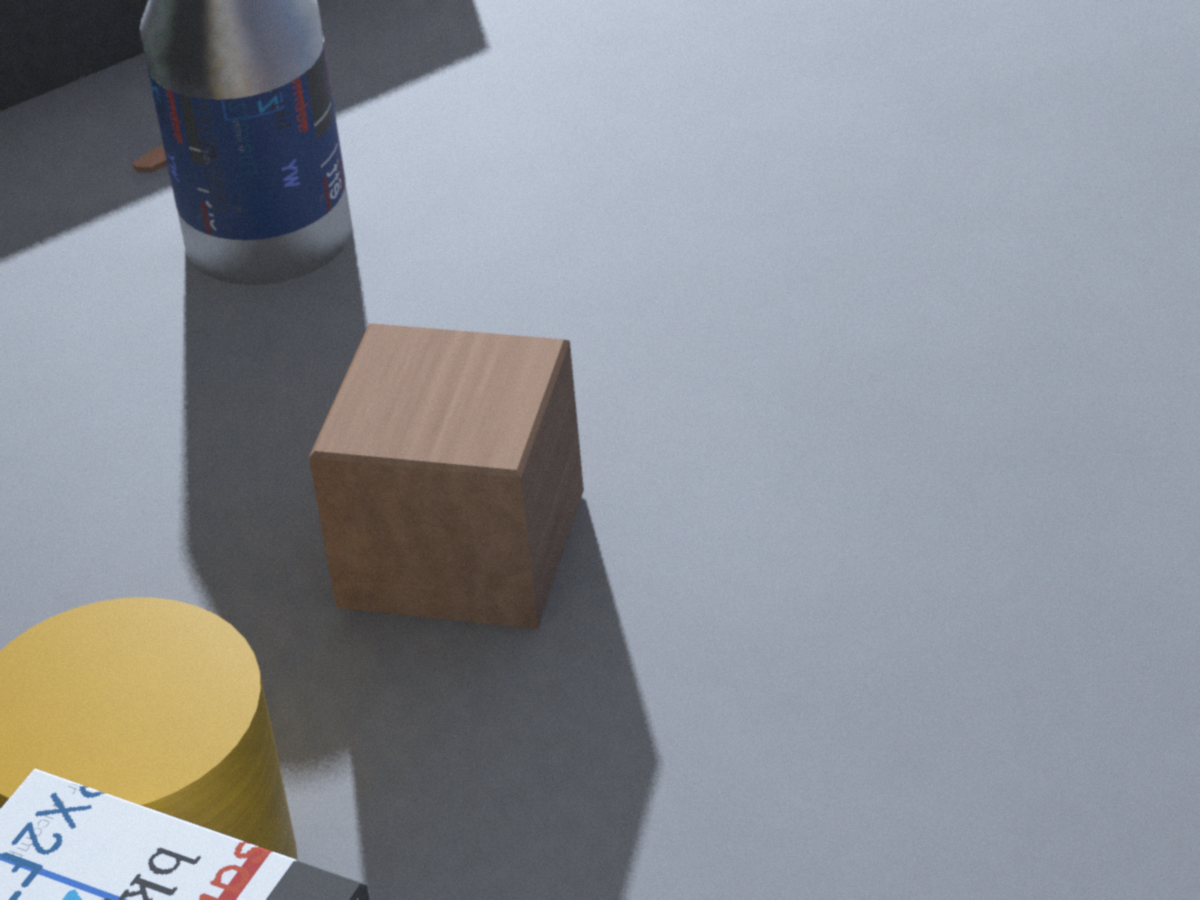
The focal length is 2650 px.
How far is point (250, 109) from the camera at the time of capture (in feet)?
2.23

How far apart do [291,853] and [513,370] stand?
122mm

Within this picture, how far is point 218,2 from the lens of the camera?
2.188 feet

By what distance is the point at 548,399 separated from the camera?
1.955 ft

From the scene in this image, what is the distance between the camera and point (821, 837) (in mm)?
555

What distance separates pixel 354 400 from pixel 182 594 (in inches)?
2.66

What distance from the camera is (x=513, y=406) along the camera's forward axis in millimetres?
593

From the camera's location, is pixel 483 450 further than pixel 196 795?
Yes

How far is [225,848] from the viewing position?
0.48 meters

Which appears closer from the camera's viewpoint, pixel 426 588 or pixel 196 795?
pixel 196 795

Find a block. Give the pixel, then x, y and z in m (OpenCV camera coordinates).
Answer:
[450,474], at (-0.033, 0.005, 0.580)

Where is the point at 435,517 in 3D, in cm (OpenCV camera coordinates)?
(-3.7, 1.5, 59.0)

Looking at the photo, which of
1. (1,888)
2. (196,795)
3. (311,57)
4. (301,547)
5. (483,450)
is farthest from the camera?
(311,57)

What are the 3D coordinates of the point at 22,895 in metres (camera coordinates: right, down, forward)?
(-0.103, 0.079, 0.471)

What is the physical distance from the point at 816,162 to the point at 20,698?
0.31 metres

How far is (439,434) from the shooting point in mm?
587

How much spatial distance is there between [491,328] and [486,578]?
11.3 centimetres

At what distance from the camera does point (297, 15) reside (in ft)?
2.23
